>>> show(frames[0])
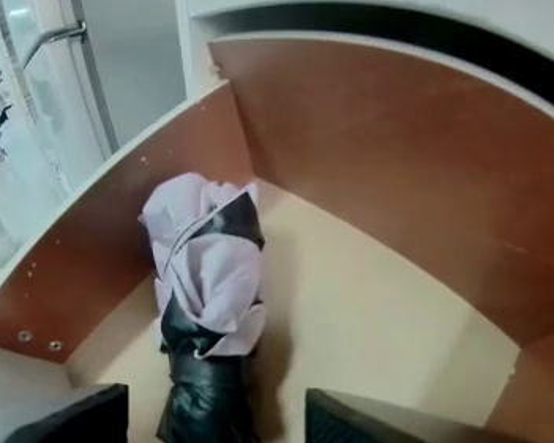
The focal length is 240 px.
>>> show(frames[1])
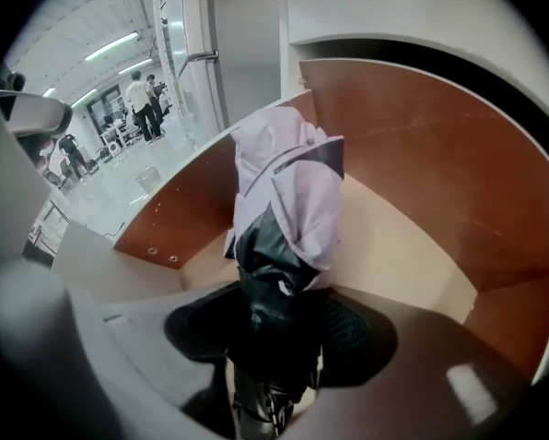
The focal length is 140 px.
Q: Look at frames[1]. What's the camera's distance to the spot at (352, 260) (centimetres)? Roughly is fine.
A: about 12 cm
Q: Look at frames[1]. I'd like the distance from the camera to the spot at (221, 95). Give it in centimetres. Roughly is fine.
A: about 22 cm
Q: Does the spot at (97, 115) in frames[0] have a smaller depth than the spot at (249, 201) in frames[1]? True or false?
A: false
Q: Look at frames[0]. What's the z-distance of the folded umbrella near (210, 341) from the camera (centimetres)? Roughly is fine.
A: about 9 cm
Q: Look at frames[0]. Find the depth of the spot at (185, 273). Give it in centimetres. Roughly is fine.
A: about 10 cm
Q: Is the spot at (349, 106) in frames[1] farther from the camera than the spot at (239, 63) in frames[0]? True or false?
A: false
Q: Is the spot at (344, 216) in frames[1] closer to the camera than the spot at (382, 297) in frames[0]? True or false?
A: true
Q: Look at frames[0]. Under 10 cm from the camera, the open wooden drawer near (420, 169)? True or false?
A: false
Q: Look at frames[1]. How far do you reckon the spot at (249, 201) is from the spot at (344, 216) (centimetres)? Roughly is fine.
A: about 11 cm
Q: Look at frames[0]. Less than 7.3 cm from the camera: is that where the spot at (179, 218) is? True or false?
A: false
